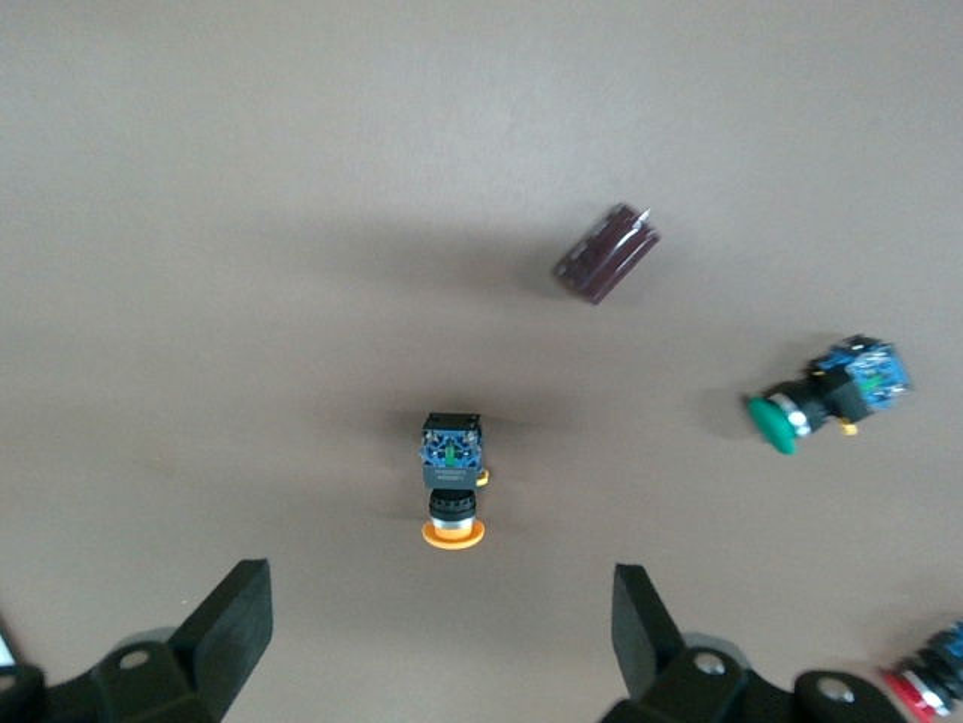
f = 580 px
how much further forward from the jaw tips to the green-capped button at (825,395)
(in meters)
0.165

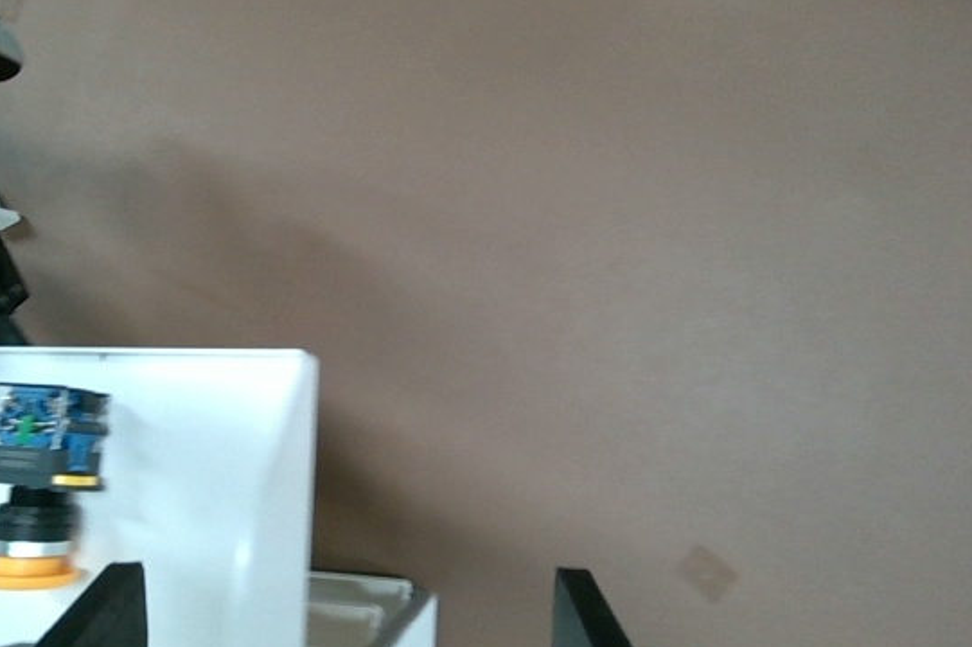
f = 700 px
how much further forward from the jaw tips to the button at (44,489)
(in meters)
0.109

